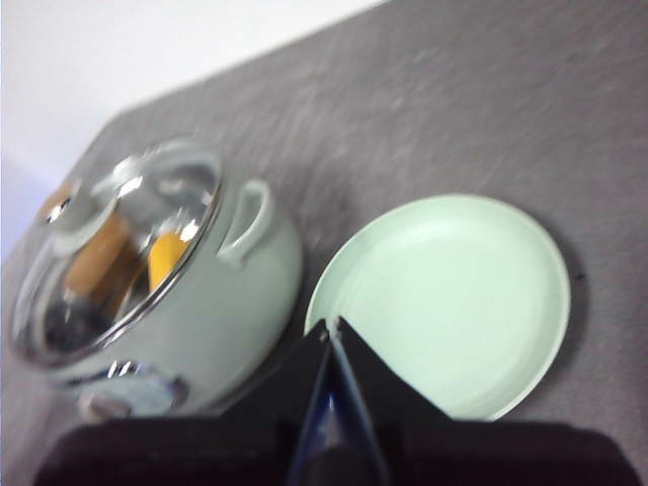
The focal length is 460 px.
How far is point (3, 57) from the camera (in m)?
1.031
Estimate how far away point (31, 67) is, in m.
1.049
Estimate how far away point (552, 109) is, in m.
0.410
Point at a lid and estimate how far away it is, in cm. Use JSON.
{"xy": [119, 237], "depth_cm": 49.4}
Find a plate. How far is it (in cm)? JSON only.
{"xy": [451, 284], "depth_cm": 35.6}
